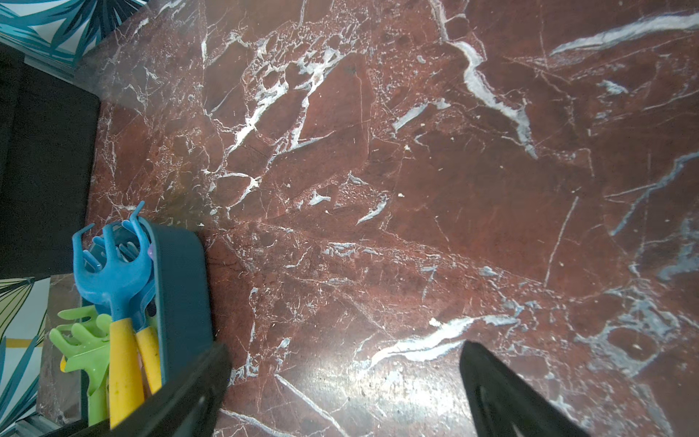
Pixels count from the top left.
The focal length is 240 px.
Q: What's the camera's distance to point <537, 234> (cm)?
A: The camera is 17 cm from point <537, 234>.
Q: Distance from camera: which is greater, point <257, 104> or point <470, 124>?
A: Point <257, 104> is more distant.
Q: Tell me the distance between point <261, 38> and point <537, 234>. Report lengths in cm.
A: It's about 36 cm.
Q: From where this photo was taken, how far away is point <261, 38> (cm)?
A: About 31 cm.
Q: how far is point <257, 104> from point <596, 166> in real life
Report lengths in cm.
A: It's about 33 cm.
Q: Point <150, 306> or point <596, 166>: which one is farther away from the camera?
A: Point <150, 306>, I'd say.
Q: Tell me how far into the scene point <606, 318> sits, measured from the camera. Report lengths in cm.
A: Approximately 15 cm.
